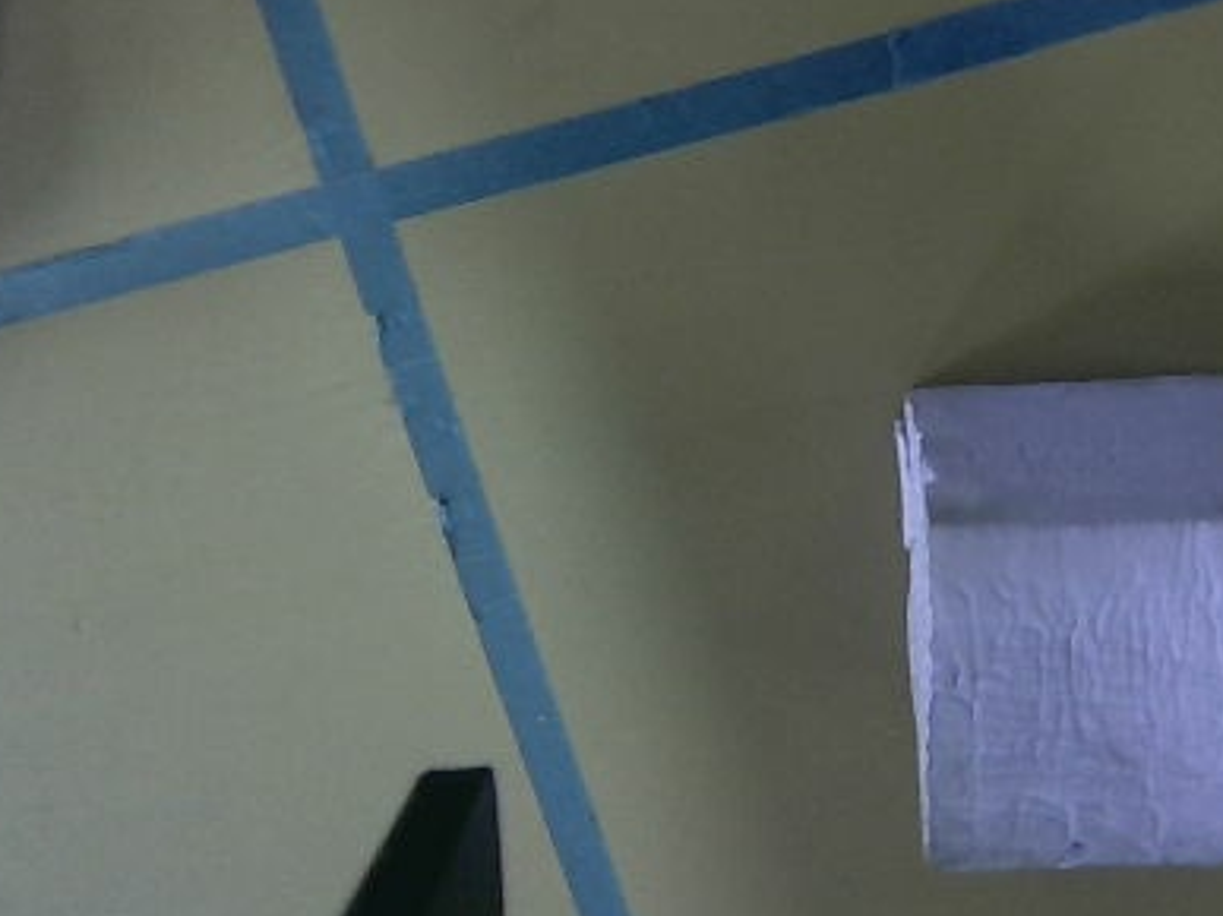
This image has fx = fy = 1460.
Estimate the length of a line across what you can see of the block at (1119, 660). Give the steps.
Actual size ≈ 8.0 cm
Endpoints: (1107, 379), (1129, 862)
Size in pixels = √((1129 − 1107)² + (862 − 379)²) = 484 px
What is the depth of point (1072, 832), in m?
0.219
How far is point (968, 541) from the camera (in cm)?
20.8
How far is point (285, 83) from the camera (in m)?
0.251
